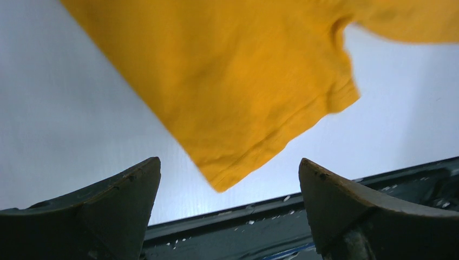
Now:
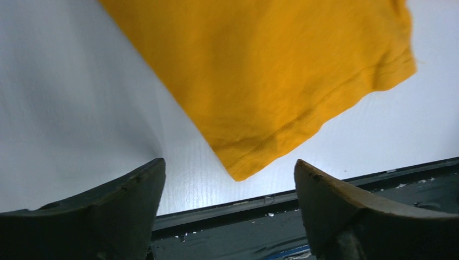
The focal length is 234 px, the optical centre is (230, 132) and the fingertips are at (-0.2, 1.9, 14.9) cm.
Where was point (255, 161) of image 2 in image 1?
[233, 175]
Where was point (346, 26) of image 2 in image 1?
[298, 66]
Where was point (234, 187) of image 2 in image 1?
[217, 198]
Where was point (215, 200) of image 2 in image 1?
[201, 210]
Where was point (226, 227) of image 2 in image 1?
[212, 235]
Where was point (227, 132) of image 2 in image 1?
[208, 152]
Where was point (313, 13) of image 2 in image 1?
[271, 57]
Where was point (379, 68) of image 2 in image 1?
[330, 95]
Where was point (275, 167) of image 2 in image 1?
[251, 180]
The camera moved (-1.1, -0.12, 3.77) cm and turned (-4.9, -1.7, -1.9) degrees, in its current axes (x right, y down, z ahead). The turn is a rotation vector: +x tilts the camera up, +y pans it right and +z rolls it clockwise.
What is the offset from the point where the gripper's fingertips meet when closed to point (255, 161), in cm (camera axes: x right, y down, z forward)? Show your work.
In image 1: (233, 175)
Lens distortion: small
With the camera's turn undone = (233, 175) rotated by (4.9, 1.7, 1.9) degrees = (239, 155)
Parallax in x = 239 - 255 = -16 px
Pixels from centre = 239 - 230 = 9 px
Depth = (focal length * move right - pixels from centre * move ahead) / parallax = (234 * (-1.1) - 9 * 3.77) / (-16) = (-257.4 - 33.93) / (-16) = -291.33 / (-16) = 18.2 cm
Right of the camera = (x - centre x) * depth / focal length = (255 - 230) * 18.2 / 234 = 1.9 cm
Down from the camera = (y - centre y) * depth / focal length = (161 - 132) * 18.2 / 234 = 2.3 cm
Offset = (right, down, depth) - fingertips = (1.9, 2.3, 18.2) - (-0.2, 1.9, 14.9) = (2.1, 0.4, 3.3) cm
Would closing now pinch that exact spot? no
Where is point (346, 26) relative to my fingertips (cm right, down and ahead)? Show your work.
In image 1: (298, 66)
Lens distortion: small
With the camera's turn undone = (298, 66) rotated by (4.9, 1.7, 1.9) degrees = (310, 46)
Parallax in x = 310 - 346 = -36 px
Pixels from centre = 310 - 230 = 80 px
Depth = (focal length * move right - pixels from centre * move ahead) / parallax = (234 * (-1.1) - 80 * 3.77) / (-36) = (-257.4 - 301.6) / (-36) = -559 / (-36) = 15.5 cm
Right of the camera = (x - centre x) * depth / focal length = (346 - 230) * 15.5 / 234 = 7.7 cm
Down from the camera = (y - centre y) * depth / focal length = (26 - 132) * 15.5 / 234 = -7.0 cm
Offset = (right, down, depth) - fingertips = (7.7, -7.0, 15.5) - (-0.2, 1.9, 14.9) = (7.9, -8.9, 0.6) cm
Would closing now pinch that exact spot? no
